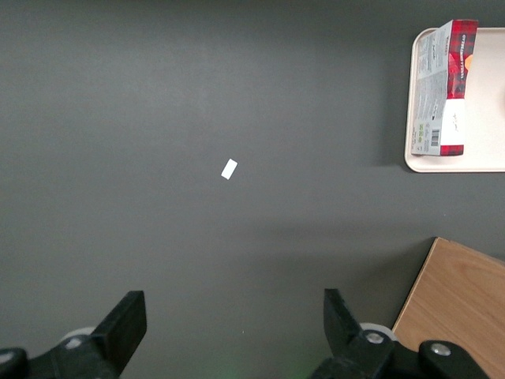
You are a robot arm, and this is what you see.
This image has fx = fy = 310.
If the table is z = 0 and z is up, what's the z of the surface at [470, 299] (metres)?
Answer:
It's 0.142 meters up.
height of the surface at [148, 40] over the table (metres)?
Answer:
Its height is 0.000 meters.
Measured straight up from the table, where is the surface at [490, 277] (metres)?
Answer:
It's 0.155 meters up.
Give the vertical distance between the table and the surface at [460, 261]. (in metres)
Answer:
Its height is 0.086 meters.
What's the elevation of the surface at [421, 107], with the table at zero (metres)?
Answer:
Its height is 0.019 meters.
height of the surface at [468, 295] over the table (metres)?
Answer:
It's 0.135 meters up.
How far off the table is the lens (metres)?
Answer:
The camera is at 0.605 meters.
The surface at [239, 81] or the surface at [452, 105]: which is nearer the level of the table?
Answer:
It's the surface at [239, 81].
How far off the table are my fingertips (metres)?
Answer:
I'd estimate 0.452 meters.
